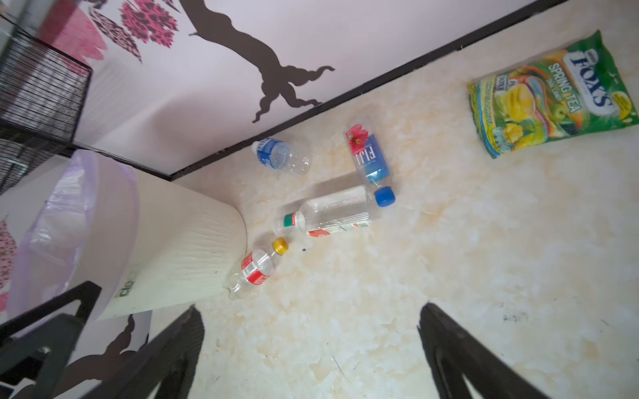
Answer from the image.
The up/down offset of the green snack packet from the tool axis, in the gripper frame, is 55 millimetres up.
Relative to my fingers, the blue cap is on my right.
The camera sees the green snack packet at a depth of 298 millimetres.
In this image, the green snack packet sits on the gripper's right.
Counting only the direction the gripper points, the blue cap is ahead of the jaw tips by 262 millimetres.
